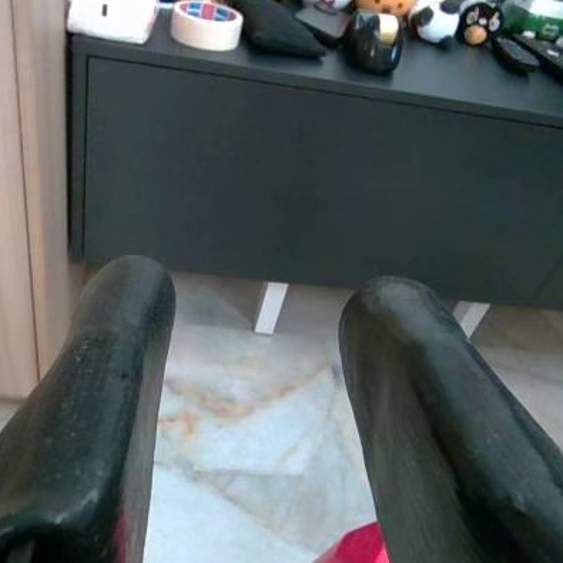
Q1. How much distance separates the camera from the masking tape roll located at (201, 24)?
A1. About 71.5 centimetres.

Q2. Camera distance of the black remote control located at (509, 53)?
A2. About 90.2 centimetres from the camera.

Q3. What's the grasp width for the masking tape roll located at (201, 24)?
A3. Around 8.9 centimetres across.

